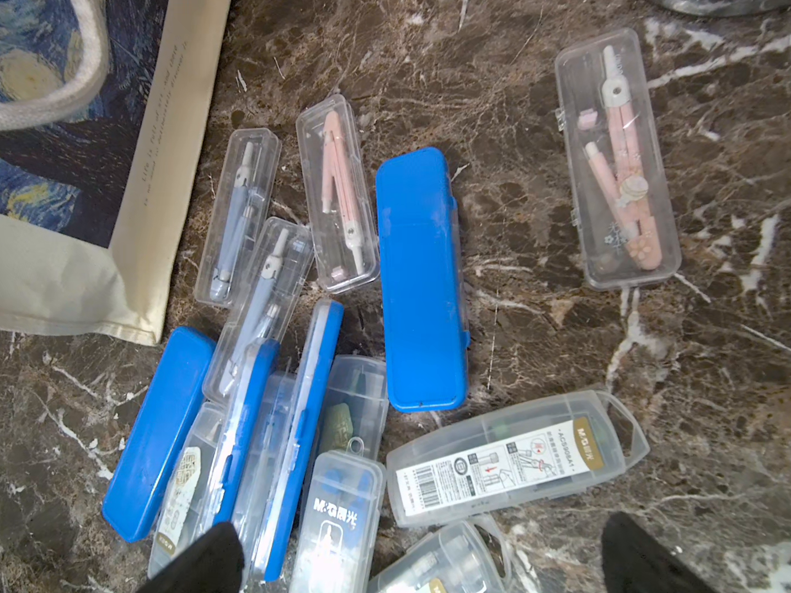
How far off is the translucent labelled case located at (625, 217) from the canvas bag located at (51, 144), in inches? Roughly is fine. 14 in
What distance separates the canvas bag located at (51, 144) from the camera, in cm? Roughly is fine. 23 cm
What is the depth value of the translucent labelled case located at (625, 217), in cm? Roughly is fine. 20 cm
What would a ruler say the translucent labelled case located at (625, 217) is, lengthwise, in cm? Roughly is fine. 14 cm
